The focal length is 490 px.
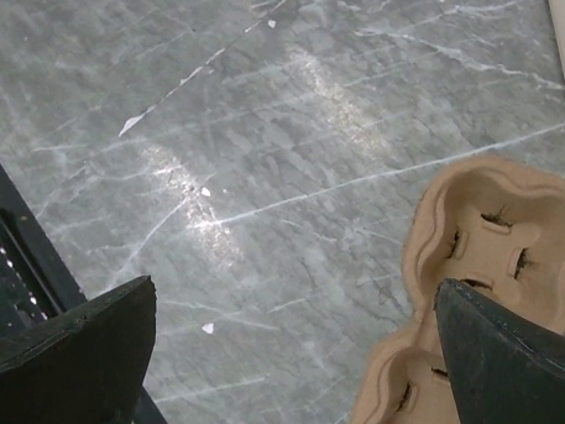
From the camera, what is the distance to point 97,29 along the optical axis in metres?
0.422

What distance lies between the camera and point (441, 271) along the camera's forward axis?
12.52 inches

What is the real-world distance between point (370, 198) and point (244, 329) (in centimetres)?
14.0

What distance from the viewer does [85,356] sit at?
10.5 cm

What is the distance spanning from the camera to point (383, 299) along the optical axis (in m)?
0.354

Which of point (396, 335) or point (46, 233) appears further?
point (46, 233)

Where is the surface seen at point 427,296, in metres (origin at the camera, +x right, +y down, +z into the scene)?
(0.087, 0.050, 0.284)

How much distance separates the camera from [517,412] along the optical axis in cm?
8.7

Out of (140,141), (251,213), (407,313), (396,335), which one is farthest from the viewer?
(140,141)

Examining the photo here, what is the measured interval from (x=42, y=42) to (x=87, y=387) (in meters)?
0.409

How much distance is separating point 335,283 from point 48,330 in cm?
27.7

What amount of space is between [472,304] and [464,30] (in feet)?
0.991

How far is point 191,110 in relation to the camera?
0.398 meters

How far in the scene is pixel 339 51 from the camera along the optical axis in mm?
376

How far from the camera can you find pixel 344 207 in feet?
1.201

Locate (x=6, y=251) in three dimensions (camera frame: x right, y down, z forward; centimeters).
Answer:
(-23.5, 3.4, 42.6)

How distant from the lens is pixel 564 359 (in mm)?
80

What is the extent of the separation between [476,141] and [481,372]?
275 mm

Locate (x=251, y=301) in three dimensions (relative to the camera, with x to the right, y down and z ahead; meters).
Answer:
(-0.024, 0.069, 0.376)

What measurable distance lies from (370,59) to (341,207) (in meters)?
0.114

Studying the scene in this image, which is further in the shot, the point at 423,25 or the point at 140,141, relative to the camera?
the point at 140,141

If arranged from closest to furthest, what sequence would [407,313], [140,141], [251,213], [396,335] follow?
[396,335]
[407,313]
[251,213]
[140,141]
